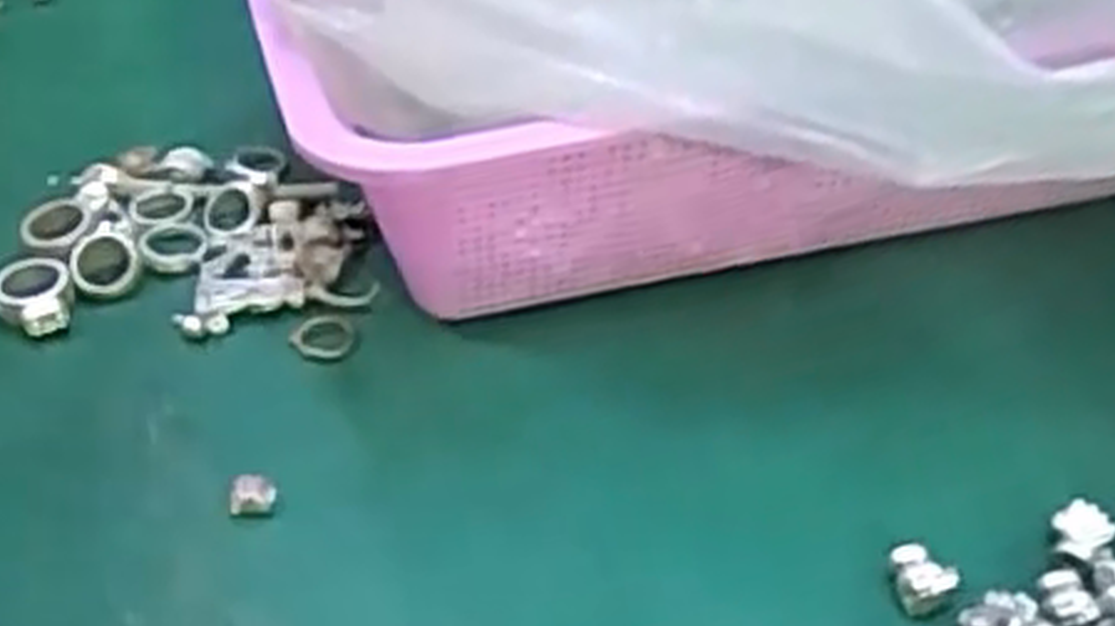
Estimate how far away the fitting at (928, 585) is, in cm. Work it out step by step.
Endpoints: (918, 542), (918, 618)
Real span ≈ 1.8 cm
Span in pixels = 618 - 542 = 76 px
Focal length ≈ 1480 px
Distance = focal length * real span / span in pixels = 1480 * 1.8 / 76 = 35.1 cm
